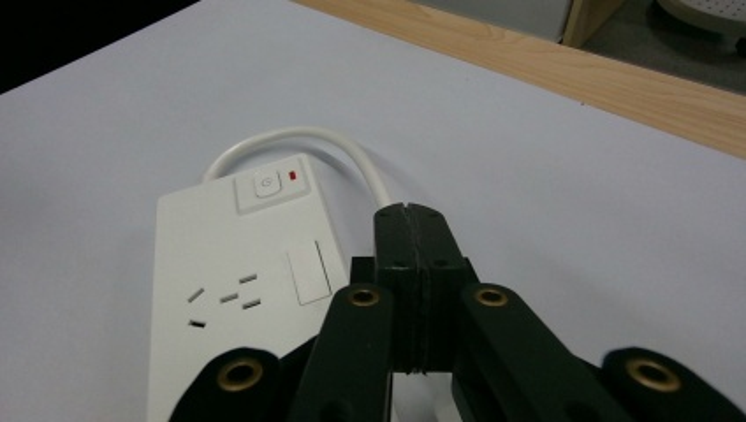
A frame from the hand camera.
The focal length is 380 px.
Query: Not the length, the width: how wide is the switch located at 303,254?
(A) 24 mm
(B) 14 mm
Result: (B) 14 mm
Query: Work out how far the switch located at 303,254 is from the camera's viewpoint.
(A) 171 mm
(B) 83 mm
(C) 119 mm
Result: (A) 171 mm
